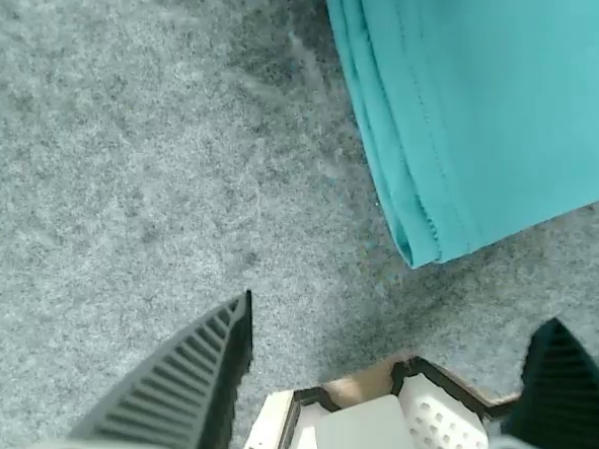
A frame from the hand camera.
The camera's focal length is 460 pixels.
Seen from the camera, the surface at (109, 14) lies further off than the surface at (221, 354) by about 5.5 centimeters.
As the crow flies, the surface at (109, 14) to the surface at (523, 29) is 13.9 centimeters.
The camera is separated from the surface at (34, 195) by 18.3 centimeters.
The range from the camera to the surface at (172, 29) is 15.7 centimeters.
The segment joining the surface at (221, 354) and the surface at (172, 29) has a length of 11.4 centimeters.
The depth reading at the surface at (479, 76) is 16.3 centimeters.
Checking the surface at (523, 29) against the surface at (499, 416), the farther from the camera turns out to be the surface at (499, 416).
